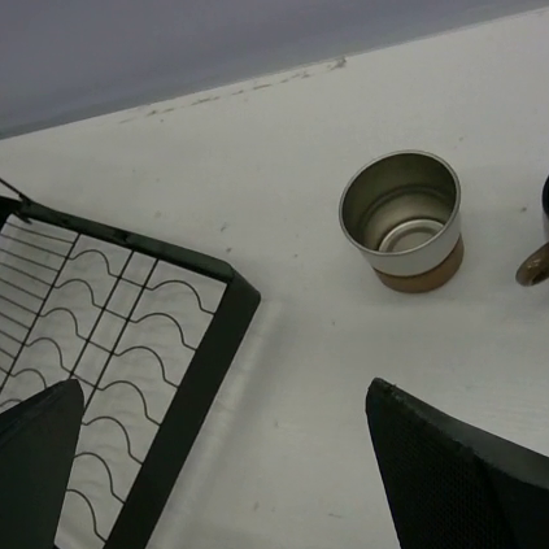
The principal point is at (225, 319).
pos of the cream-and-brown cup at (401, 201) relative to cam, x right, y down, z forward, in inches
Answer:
(5.1, -3.4, 14.9)
